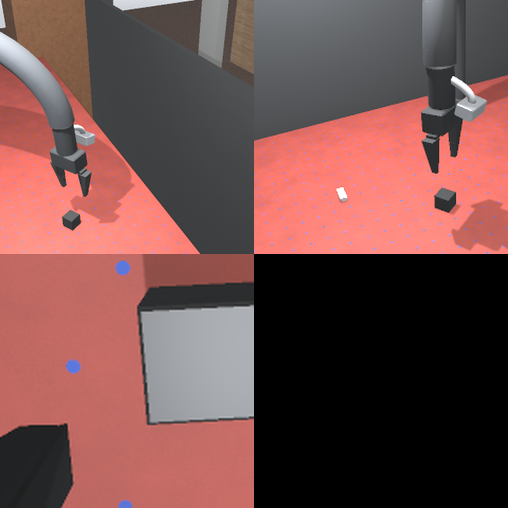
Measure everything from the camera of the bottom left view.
How far apart, point to point, are the block seen at column 202, row 353 and the point at column 136, row 397?
Answer: 4.7 cm
How far does the block seen at column 202, row 353 lie from the point of view of this shot?
Answer: 20.9 cm
Guess how far the point at column 190, row 358 is from the lens.
Answer: 21.0 cm
Guess how far the point at column 109, row 368 is from the lens.
Answer: 24.9 cm
Please tell me the depth of the point at column 136, row 397 as seen from the camera.
Answer: 25.1 cm
